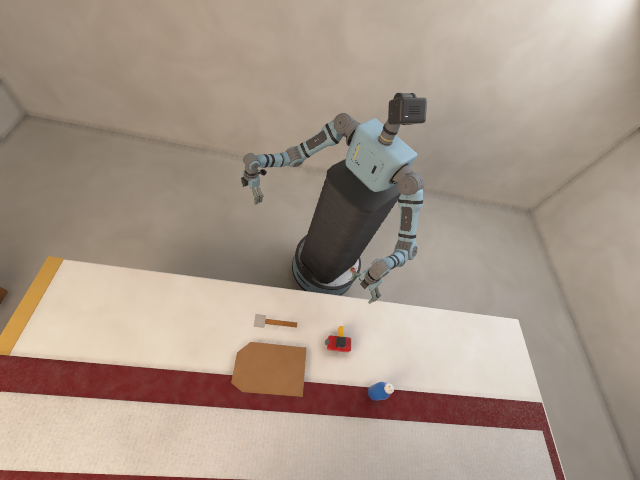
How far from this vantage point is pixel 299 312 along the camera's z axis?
4.850ft

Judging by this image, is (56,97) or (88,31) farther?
(56,97)

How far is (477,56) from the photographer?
2066mm

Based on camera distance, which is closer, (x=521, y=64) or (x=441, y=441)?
(x=441, y=441)

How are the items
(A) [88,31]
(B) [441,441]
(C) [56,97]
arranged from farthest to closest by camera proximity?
(C) [56,97] > (A) [88,31] > (B) [441,441]

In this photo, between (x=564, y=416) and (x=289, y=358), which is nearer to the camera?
(x=289, y=358)

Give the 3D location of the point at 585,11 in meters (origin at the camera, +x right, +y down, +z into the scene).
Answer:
(1.583, -1.362, 1.823)

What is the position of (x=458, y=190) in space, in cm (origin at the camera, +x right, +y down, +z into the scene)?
(143.7, -51.3, 317.2)

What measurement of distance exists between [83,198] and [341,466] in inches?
100.25

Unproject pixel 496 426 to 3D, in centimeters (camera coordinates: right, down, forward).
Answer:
(80.0, 84.5, 138.5)

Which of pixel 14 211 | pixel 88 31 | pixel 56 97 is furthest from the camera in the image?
pixel 56 97

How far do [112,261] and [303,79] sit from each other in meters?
1.90

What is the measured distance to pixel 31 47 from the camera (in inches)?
85.56

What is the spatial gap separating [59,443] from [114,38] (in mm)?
2380

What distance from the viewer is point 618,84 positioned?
7.131ft

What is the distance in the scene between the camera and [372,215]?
151.0cm

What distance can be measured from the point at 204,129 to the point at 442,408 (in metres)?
2.68

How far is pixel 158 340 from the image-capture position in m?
1.29

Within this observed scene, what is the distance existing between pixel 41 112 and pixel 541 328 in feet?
15.37

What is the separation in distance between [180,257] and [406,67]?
83.94 inches

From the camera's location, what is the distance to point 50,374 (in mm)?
1145

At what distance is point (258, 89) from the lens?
7.709ft

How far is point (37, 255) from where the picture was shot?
207.8 cm
